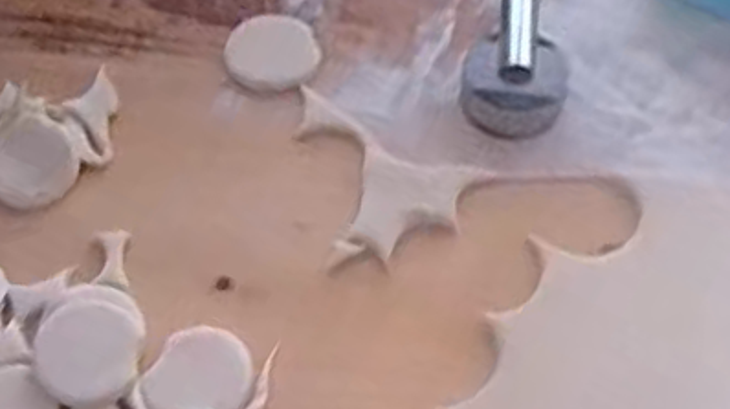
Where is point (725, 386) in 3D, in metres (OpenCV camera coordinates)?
(0.230, 0.116, 0.717)

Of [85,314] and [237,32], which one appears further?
[237,32]

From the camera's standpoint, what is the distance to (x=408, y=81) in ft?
2.749

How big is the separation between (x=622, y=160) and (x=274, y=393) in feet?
0.980

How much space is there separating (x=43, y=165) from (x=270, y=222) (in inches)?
6.99

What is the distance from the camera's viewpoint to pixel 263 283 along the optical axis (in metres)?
0.759

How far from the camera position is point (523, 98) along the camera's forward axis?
79.3cm

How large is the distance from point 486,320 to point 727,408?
0.521ft

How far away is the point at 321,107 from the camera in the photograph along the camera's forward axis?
32.64 inches

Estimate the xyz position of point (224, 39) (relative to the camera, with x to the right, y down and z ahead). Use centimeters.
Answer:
(-11.2, -13.1, 86.1)

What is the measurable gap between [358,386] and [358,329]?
41mm

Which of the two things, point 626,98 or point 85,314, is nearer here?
point 85,314

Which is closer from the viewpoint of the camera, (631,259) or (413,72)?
(631,259)

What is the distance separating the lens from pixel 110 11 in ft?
2.899

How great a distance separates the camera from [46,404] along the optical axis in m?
0.702

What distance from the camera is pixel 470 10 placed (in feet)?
2.877

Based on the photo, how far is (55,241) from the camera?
773mm

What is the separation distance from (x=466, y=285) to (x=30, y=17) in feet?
1.367

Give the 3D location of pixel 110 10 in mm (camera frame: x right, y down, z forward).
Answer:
(-209, -160, 884)

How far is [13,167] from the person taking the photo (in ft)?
2.617

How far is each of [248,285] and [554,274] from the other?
20.9cm
